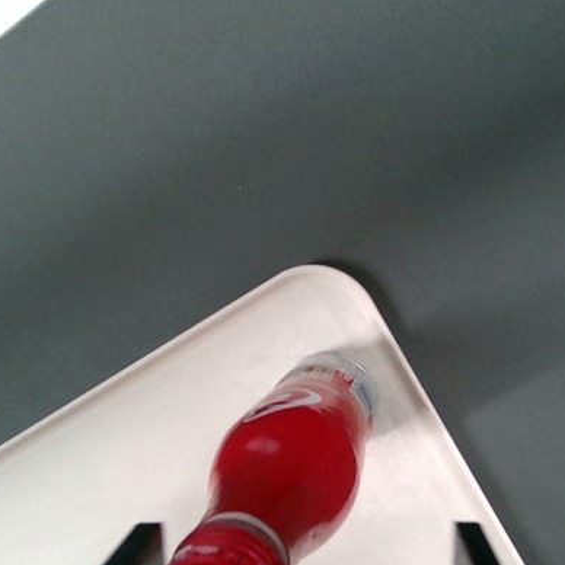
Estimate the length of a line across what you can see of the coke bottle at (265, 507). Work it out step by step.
Physical size ≈ 4.0 cm
Opposite edges: (210, 480), (327, 538)
Size in pixels = √((327 - 210)² + (538 - 480)²) = 131 px
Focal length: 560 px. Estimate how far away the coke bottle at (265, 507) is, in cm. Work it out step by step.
Depth = focal length × physical size / size in pixels = 560 × 4.0 / 131 = 17.1 cm
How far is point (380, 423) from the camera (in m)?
0.295
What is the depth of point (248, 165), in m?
0.283
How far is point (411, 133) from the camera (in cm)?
27.3
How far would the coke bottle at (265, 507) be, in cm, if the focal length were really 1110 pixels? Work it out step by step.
Depth = focal length × physical size / size in pixels = 1110 × 4.0 / 131 = 33.9 cm
